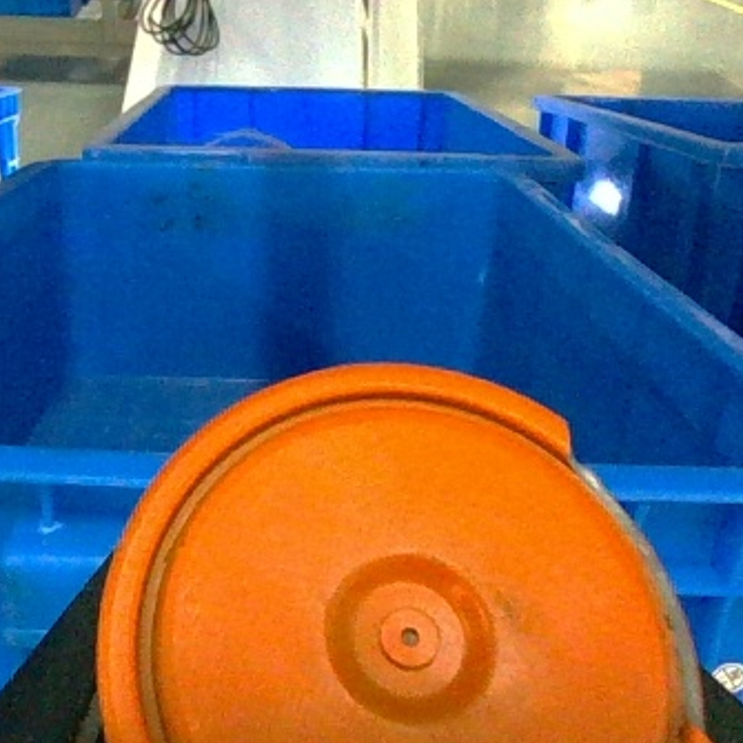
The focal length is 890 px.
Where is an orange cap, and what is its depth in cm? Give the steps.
Pixel: (395, 648)
Opposite edges: (103, 621), (682, 621)
Size in pixels = 682 - 103 = 579 px
Physical size ≈ 4.3 cm
Depth = focal length * physical size / size in pixels = 890 * 4.3 / 579 = 6.6 cm
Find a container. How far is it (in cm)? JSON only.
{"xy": [677, 167], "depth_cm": 69.8}
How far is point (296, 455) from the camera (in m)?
0.068
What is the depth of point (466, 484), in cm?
6.7
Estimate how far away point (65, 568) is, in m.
0.203
